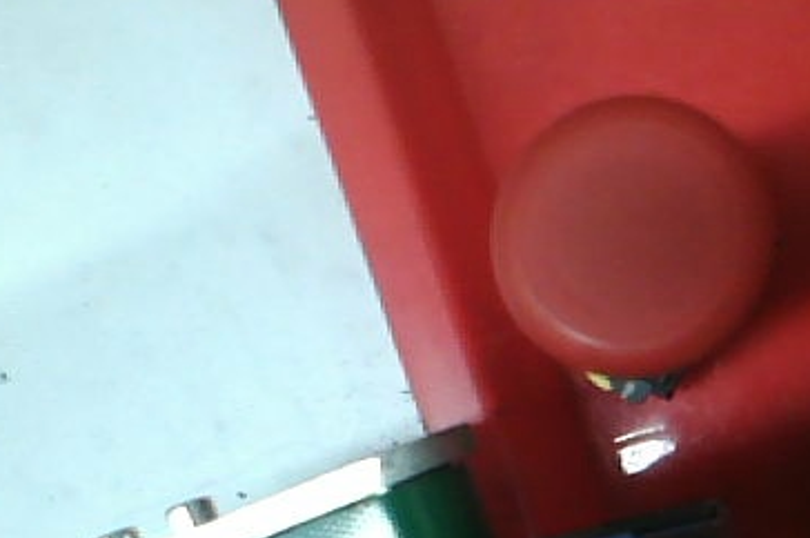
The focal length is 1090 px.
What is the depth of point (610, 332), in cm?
14.6
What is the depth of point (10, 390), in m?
0.246
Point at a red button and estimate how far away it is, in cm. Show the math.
Location: (630, 241)
Edges: (494, 217), (770, 255)
Apparent size = √((770 - 494)² + (255 - 217)²) = 279 px
Physical size ≈ 3.7 cm
Distance from the camera = focal length × physical size / apparent size = 1090 × 3.7 / 279 = 14.5 cm
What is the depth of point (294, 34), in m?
0.205
